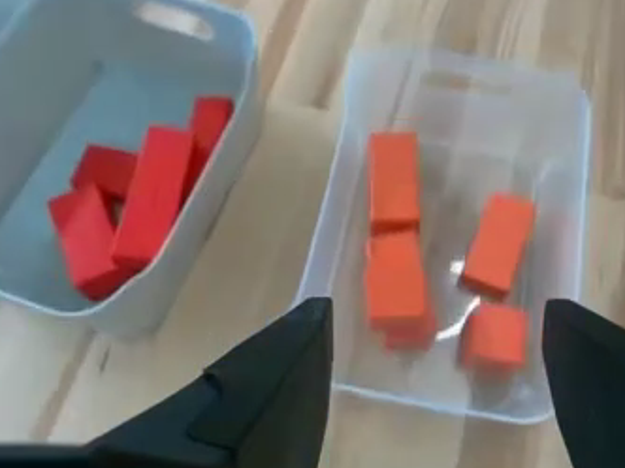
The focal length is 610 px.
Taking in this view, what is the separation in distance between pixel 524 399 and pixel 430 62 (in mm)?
241

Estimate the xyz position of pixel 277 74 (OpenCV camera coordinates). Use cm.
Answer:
(-2.4, -11.4, 44.0)

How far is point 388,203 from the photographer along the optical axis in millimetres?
362

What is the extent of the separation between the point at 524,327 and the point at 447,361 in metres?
0.05

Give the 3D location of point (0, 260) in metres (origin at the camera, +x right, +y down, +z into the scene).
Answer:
(-0.187, 0.016, 0.397)

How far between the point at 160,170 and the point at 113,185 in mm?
38

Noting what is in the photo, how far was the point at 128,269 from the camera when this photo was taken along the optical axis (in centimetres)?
36.4

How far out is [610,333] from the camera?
0.09m

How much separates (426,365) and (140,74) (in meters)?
0.28

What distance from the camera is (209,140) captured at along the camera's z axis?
398 mm

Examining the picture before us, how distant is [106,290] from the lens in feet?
1.21

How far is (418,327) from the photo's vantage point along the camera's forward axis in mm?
344

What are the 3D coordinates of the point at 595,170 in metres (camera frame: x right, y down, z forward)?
(0.192, -0.044, 0.392)

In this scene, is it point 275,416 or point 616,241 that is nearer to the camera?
point 275,416

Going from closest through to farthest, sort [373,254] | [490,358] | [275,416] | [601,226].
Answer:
[275,416]
[490,358]
[373,254]
[601,226]

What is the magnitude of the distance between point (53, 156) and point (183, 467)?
1.353 ft

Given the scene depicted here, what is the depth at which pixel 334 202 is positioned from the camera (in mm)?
397

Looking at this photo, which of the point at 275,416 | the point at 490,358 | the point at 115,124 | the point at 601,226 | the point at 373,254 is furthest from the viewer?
the point at 115,124

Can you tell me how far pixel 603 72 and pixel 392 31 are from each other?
0.16 metres

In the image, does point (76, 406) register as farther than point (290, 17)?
No

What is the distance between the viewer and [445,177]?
39.8 cm

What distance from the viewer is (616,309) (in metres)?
0.35

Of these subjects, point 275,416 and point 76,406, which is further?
point 76,406
